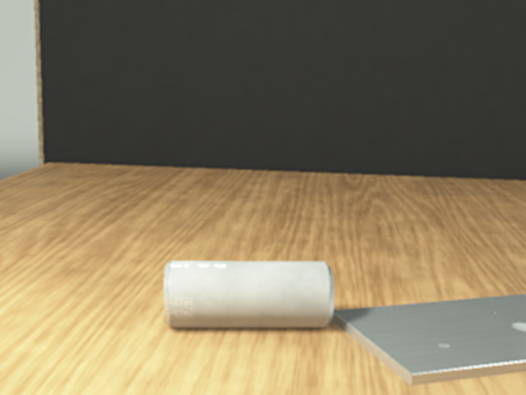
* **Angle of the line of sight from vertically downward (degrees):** 80
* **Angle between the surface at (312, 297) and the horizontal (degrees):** 78
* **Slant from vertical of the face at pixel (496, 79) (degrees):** 0
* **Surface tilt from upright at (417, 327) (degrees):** 90
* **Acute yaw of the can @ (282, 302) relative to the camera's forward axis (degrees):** 85
